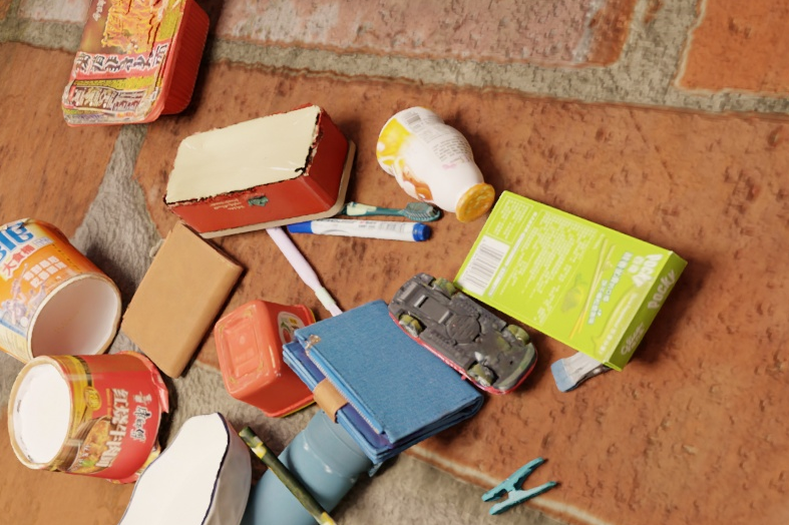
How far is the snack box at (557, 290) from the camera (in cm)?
66.2
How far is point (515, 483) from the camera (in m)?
0.665
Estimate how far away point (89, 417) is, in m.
0.858
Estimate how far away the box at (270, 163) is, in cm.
84.6
